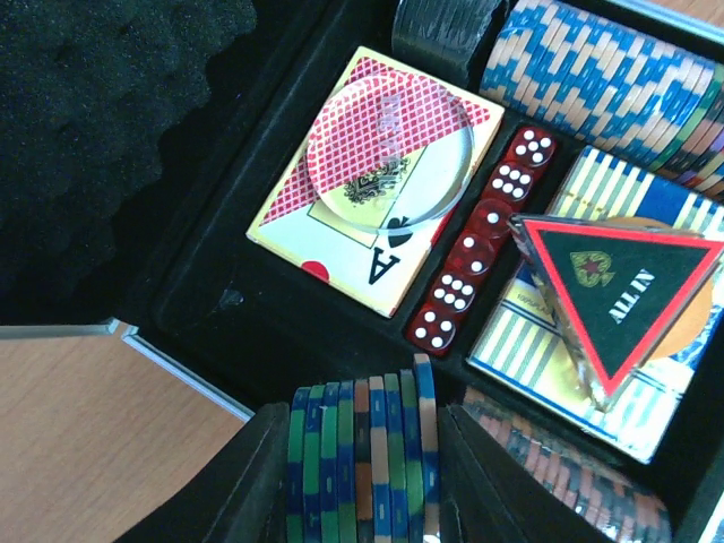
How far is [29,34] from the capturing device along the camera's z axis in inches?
4.02

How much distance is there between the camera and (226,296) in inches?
7.57

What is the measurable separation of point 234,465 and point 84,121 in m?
0.113

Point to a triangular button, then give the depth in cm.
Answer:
[617, 299], 13.8 cm

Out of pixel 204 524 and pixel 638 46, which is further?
pixel 638 46

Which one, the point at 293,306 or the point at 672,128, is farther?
the point at 293,306

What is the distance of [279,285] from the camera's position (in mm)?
181

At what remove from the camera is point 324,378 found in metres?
0.183

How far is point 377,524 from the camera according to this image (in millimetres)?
82

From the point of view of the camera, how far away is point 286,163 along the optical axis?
6.91 inches

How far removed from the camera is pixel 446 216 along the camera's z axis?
6.58 inches

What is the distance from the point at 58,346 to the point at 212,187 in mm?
120

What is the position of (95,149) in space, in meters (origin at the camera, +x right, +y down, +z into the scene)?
(-0.081, -0.038, 0.135)

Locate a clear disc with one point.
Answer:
(390, 153)

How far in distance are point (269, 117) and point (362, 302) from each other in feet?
0.256

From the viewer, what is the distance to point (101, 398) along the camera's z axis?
202mm

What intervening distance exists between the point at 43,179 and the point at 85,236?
0.029 metres

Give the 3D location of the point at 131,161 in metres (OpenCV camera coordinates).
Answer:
(-0.078, -0.039, 0.152)

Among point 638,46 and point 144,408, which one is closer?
point 638,46
